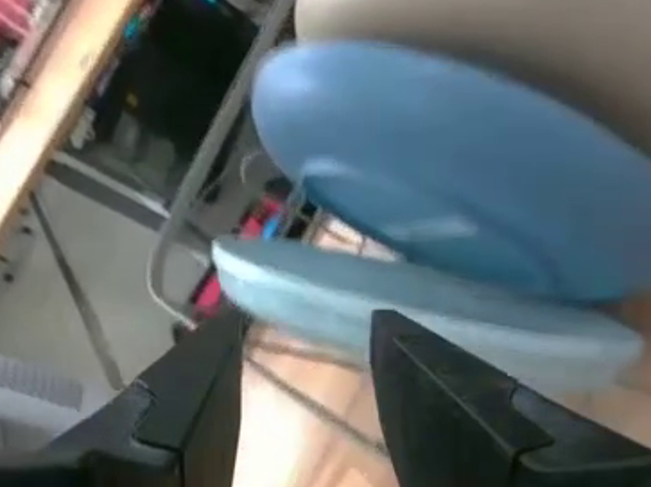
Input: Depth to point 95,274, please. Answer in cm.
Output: 288.7 centimetres
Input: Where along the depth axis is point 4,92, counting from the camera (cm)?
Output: 221.2 centimetres
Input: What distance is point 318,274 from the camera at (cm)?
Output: 21.5 centimetres
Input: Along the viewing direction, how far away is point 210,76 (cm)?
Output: 237.6 centimetres
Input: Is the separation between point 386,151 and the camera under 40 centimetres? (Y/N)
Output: Y
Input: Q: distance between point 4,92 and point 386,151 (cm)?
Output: 247.1 centimetres
